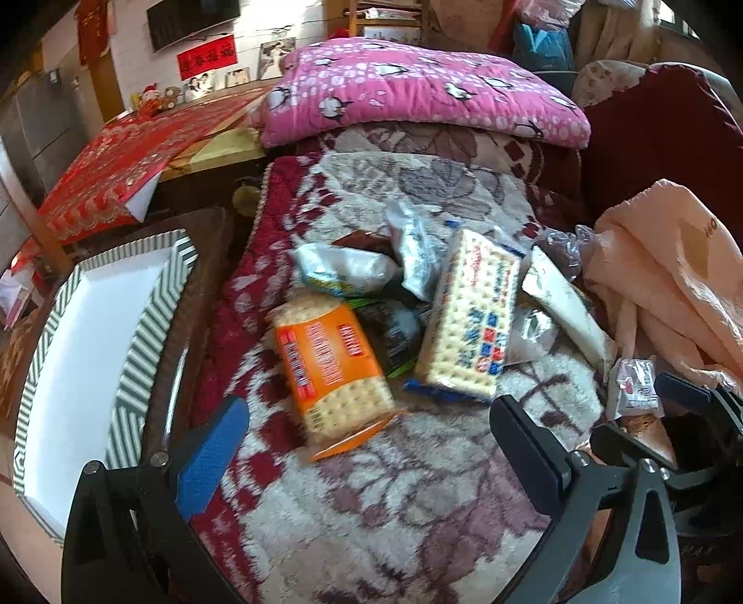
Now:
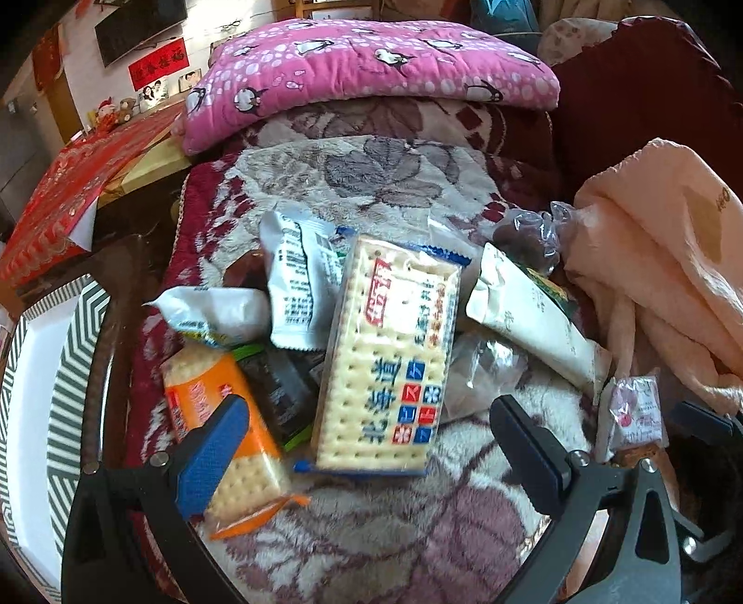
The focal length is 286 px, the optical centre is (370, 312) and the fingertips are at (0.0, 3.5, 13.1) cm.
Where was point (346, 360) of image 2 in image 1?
[453, 304]
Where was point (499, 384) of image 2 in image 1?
[539, 344]
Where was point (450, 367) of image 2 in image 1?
[512, 323]
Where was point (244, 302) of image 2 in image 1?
[373, 261]
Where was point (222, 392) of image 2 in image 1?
[341, 330]
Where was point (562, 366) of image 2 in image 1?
[582, 340]
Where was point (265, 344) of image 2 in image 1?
[381, 297]
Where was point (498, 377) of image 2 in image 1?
[539, 338]
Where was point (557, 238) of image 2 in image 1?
[579, 254]
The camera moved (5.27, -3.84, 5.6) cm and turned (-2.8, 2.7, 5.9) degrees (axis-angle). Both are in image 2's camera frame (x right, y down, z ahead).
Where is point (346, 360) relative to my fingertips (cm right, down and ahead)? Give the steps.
Match in image 1: (453, 304)
Lens distortion: small
Corrected for the turn = (453, 304) rotated by (2.8, -2.7, -5.9) degrees = (437, 282)
Parallax in x = 437 - 346 = 91 px
Pixels from centre = 437 - 370 = 67 px
Depth = (focal length * move right - pixels from centre * move ahead) / parallax = (286 * 5.27 - 67 * 5.6) / 91 = (1507.22 - 375.2) / 91 = 1132.02 / 91 = 12.4 cm
Right of the camera = (x - centre x) * depth / focal length = (346 - 370) * 12.4 / 286 = -1.0 cm
Down from the camera = (y - centre y) * depth / focal length = (360 - 312) * 12.4 / 286 = 2.1 cm
Offset = (right, down, depth) - fingertips = (-1.0, 2.1, 12.4) - (0.0, 3.5, 13.1) = (-1.0, -1.4, -0.7) cm
If I closed now, would that point be between the fingertips? maybe
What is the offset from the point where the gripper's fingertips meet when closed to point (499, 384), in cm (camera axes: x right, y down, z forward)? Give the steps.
Match in image 1: (539, 344)
Lens distortion: too large to triangulate
Depth by eye ~ 13.9 cm
Right of the camera ~ 7.0 cm
Down from the camera ~ 3.9 cm
Offset = (right, down, depth) - fingertips = (7.0, 3.9, 13.9) - (0.0, 3.5, 13.1) = (7.0, 0.4, 0.8) cm
If I closed now, would that point be between the fingertips? no
